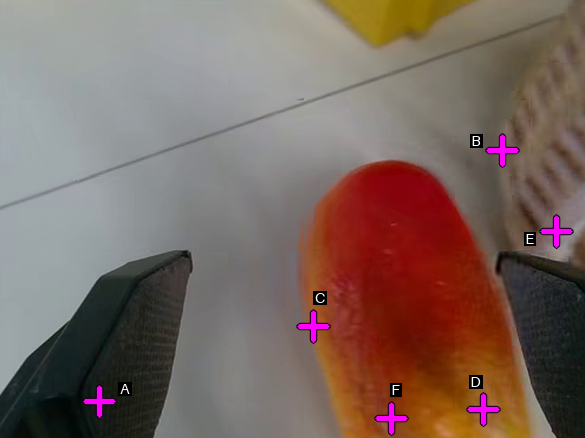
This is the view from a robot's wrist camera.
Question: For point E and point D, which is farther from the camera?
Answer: point E

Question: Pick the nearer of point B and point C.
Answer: point C

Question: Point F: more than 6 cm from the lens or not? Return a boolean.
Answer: true

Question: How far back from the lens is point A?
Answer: approximately 6.3 cm

